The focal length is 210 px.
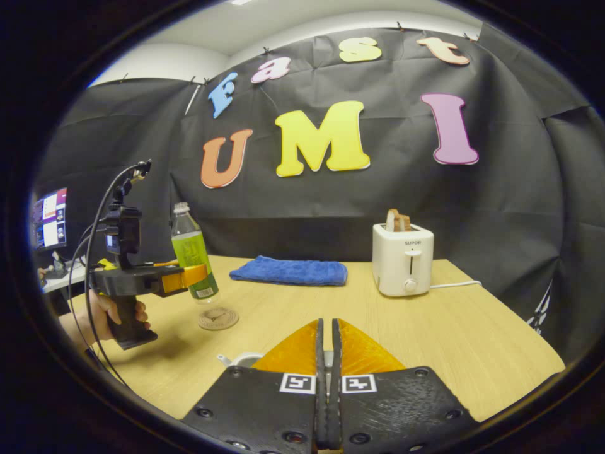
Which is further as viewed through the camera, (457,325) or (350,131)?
(350,131)

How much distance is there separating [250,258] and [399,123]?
0.81m

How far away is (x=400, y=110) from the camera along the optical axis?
1.672 feet

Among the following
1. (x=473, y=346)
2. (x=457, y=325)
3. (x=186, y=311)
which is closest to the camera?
(x=473, y=346)

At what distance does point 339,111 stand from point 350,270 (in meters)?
0.63

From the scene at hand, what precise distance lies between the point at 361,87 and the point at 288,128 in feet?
1.12

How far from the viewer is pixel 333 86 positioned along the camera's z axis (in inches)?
24.01

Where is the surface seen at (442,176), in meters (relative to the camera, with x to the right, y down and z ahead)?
(0.415, -0.181, 0.483)

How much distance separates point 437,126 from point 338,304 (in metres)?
0.65

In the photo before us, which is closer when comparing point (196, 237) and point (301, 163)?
point (196, 237)

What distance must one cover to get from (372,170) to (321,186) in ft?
0.60

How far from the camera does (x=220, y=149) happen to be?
856 mm

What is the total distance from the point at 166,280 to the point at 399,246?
1.365ft

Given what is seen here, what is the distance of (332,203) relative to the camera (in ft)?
2.16

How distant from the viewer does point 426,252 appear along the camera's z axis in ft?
1.18

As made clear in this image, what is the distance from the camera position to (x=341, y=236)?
0.66m

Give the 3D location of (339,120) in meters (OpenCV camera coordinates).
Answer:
(0.116, -0.432, 0.612)

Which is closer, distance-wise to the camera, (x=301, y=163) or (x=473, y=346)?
(x=473, y=346)

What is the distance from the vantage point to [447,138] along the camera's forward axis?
1.435 ft

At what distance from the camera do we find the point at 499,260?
1.357ft

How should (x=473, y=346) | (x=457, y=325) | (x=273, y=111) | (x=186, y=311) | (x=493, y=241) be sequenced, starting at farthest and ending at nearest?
(x=273, y=111) → (x=493, y=241) → (x=186, y=311) → (x=457, y=325) → (x=473, y=346)

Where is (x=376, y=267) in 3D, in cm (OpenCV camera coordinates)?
(19.0, 11.8, 48.5)

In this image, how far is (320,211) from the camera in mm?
677
